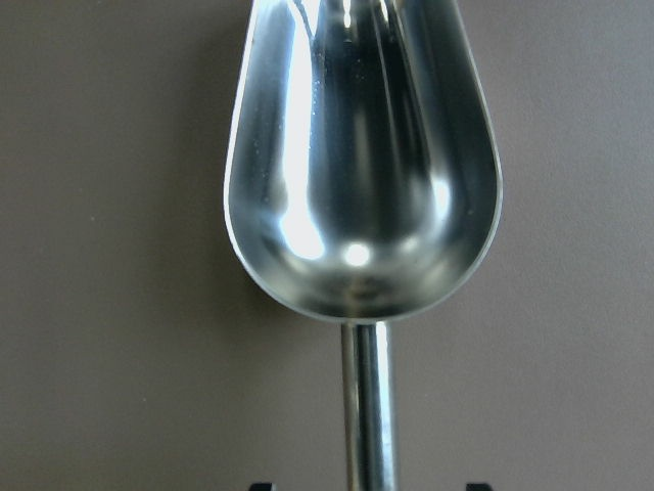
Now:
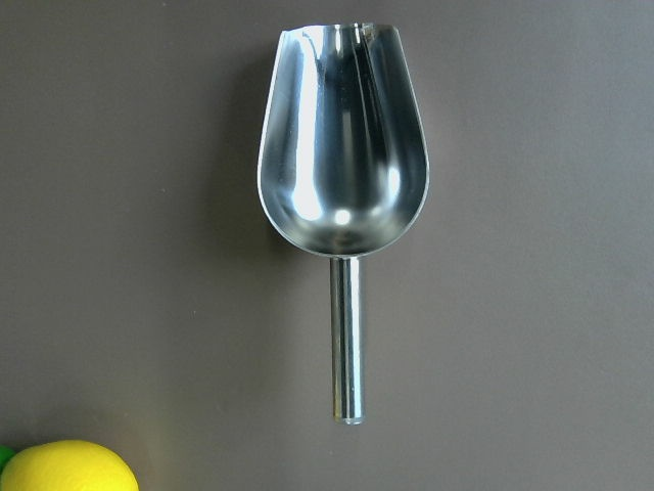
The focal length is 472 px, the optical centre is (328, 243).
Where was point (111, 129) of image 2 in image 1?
[12, 131]
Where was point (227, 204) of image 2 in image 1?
[184, 235]
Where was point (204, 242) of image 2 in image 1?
[152, 294]
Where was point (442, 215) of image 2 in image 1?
[510, 242]
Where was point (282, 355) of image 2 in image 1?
[273, 462]
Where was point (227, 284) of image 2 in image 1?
[187, 357]
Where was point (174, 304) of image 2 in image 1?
[108, 388]
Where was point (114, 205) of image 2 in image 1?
[18, 242]
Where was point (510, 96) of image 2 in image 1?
[604, 62]
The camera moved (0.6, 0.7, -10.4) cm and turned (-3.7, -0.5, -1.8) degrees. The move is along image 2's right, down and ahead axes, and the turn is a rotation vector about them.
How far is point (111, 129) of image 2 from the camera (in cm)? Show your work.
Same point in image 1: (12, 131)
Lens distortion: small
Without the rotation = (12, 131) rotated by (3.7, 0.5, 1.8) degrees = (16, 89)
Shift in x = 16 - 111 = -95 px
Pixels from centre = 16 - 328 = -312 px
Depth = (focal length · move right - pixels from centre · move ahead) / shift = (472 · 0.6 - (-312) · (-10.4)) / (-95) = (283.2 - 3244.8) / (-95) = -2961.6 / (-95) = 31.2 cm
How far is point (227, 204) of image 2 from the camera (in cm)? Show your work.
Same point in image 1: (184, 235)
Lens distortion: small
Without the rotation = (184, 235) rotated by (3.7, 0.5, 1.8) degrees = (189, 200)
Shift in x = 189 - 227 = -38 px
Pixels from centre = 189 - 328 = -139 px
Depth = (focal length · move right - pixels from centre · move ahead) / shift = (472 · 0.6 - (-139) · (-10.4)) / (-38) = (283.2 - 1445.6) / (-38) = -1162.4 / (-38) = 30.6 cm
